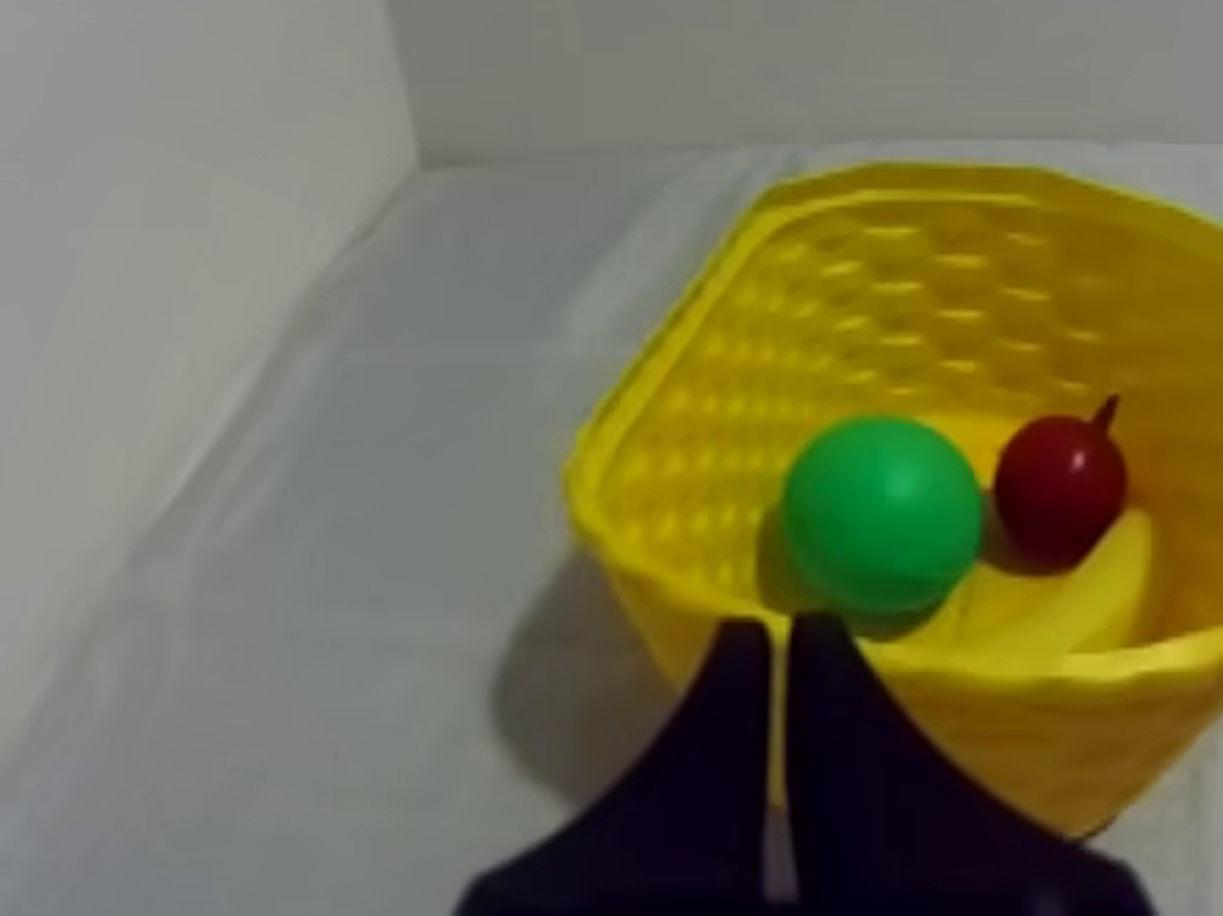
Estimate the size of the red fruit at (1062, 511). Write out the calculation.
True span ≈ 5.1 cm
Edges: (1051, 416), (1069, 564)
Span in the image = √((1069 − 1051)² + (564 − 416)²) = 149 px
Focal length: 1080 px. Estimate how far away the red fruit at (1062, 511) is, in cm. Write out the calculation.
Distance = focal length × true span / span in the image = 1080 × 5.1 / 149 = 37.0 cm
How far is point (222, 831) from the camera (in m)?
0.317
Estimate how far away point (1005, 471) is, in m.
0.361
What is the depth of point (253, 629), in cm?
39.3
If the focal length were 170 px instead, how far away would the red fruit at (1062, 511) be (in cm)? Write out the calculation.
Distance = focal length × true span / span in the image = 170 × 5.1 / 149 = 5.8 cm
